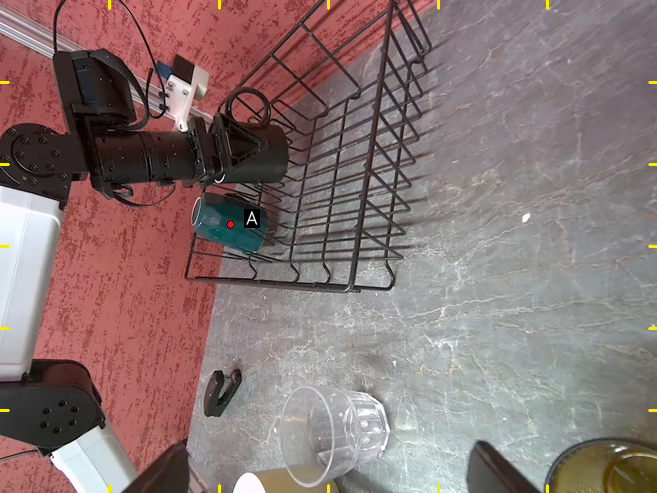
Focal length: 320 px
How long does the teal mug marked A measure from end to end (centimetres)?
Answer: 12.5cm
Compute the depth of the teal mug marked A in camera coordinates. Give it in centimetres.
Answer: 53.5cm
